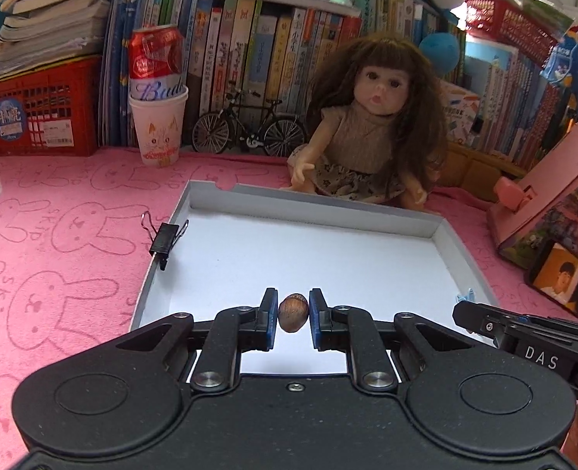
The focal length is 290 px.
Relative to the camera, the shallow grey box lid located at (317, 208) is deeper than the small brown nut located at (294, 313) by 151 mm.
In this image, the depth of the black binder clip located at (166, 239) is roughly 201 mm.
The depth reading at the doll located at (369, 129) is 324 mm.
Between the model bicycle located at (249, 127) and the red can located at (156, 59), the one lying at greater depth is the model bicycle.
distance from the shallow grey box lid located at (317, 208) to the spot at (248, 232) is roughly 76 mm
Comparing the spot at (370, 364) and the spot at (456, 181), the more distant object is the spot at (456, 181).
